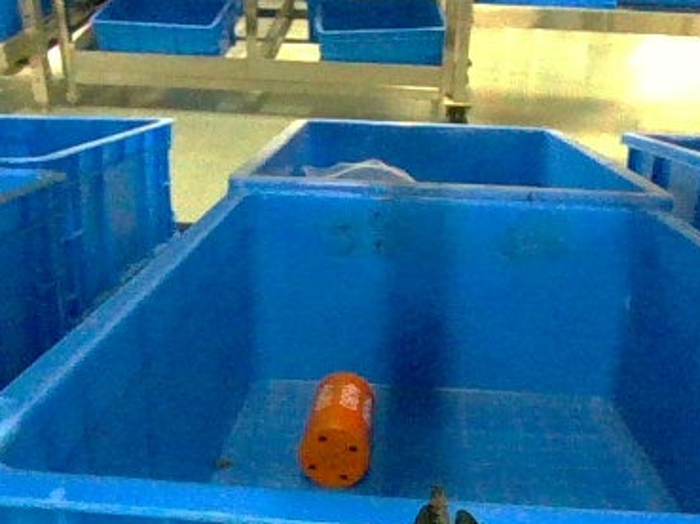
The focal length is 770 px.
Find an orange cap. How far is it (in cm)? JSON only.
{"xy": [340, 428], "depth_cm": 46.6}
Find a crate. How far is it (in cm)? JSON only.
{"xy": [188, 513], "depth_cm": 18.1}
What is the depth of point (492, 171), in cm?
101.0
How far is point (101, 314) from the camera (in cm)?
30.9
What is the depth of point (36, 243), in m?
0.58
